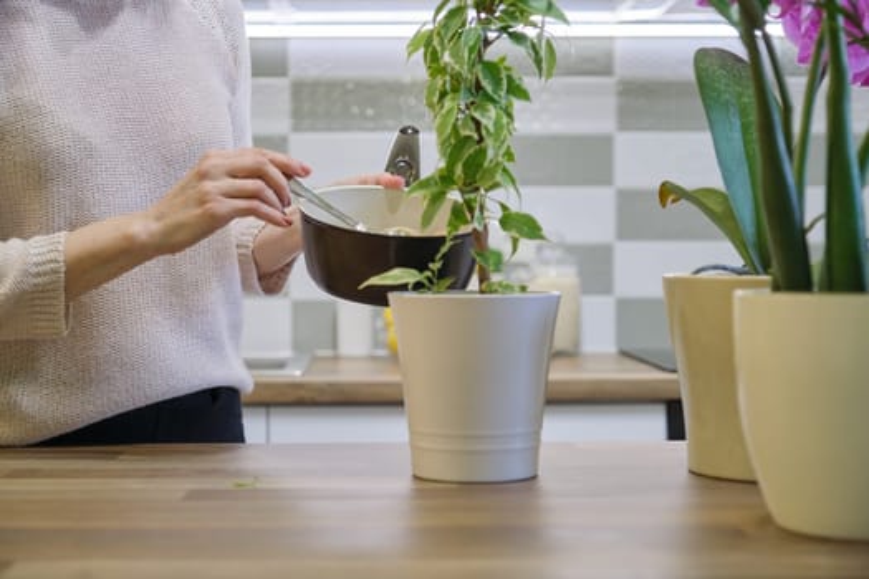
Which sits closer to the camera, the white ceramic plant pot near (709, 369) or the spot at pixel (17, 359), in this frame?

The white ceramic plant pot near (709, 369) is closer to the camera.

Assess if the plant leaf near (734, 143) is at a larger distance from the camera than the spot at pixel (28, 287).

Nope.

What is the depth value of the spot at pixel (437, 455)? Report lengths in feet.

Approximately 4.8 ft.

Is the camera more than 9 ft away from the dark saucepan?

Nope.

